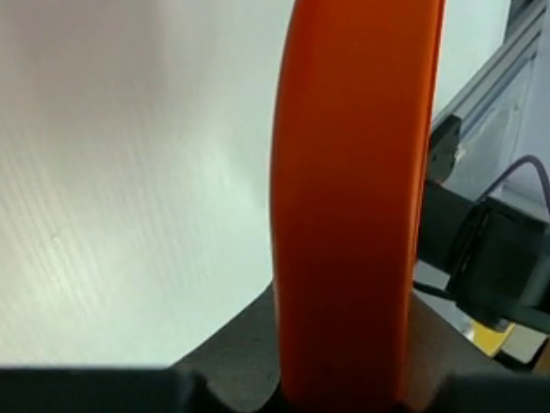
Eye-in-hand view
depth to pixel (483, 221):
19.5 inches
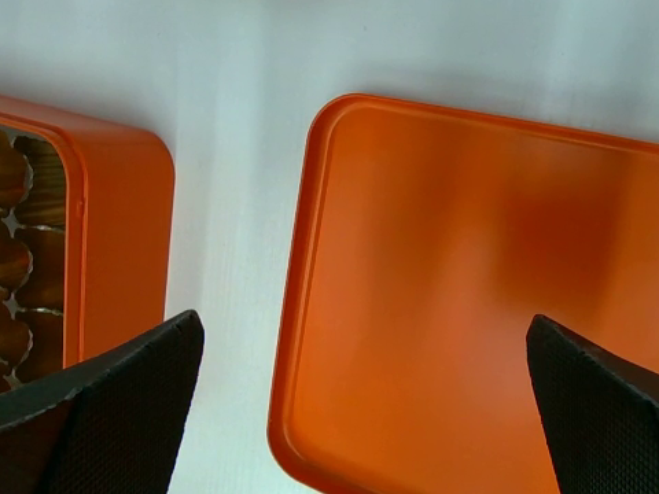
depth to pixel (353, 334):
9.7 inches
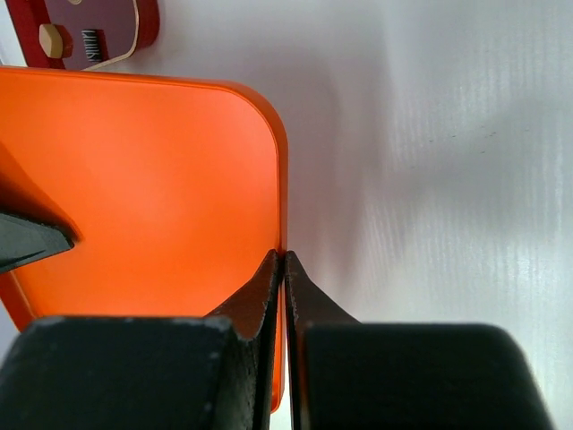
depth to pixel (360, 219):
7.6 inches
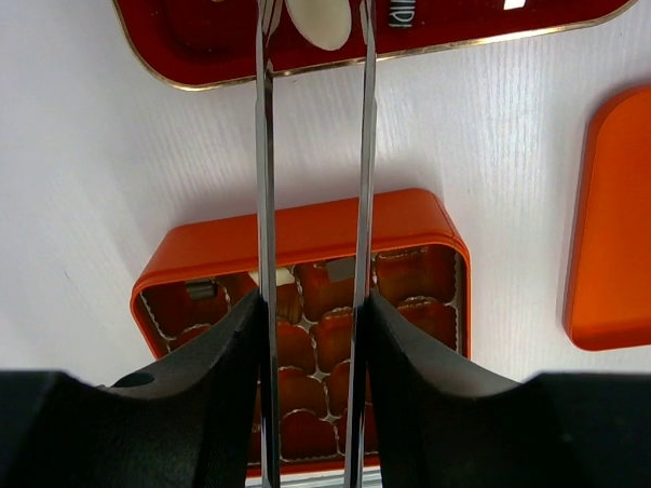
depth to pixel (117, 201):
10.1 inches
